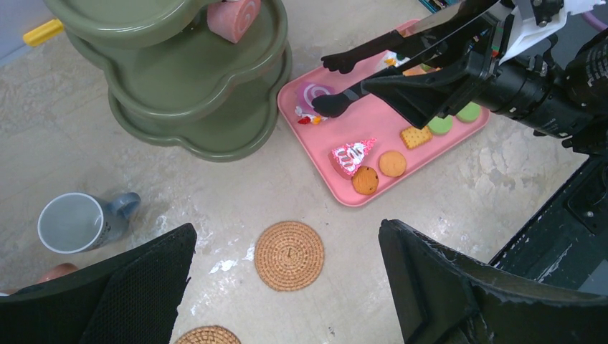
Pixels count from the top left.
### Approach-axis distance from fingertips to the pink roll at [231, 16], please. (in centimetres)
25.6 centimetres.

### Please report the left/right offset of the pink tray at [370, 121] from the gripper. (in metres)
Right: 0.107 metres.

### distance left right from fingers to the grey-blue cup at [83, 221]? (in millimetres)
Left: 278 millimetres.

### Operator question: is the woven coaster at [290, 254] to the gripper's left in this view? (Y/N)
Y.

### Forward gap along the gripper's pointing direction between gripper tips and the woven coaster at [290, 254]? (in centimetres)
13.3 centimetres.

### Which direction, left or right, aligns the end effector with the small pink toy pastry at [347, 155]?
Right.

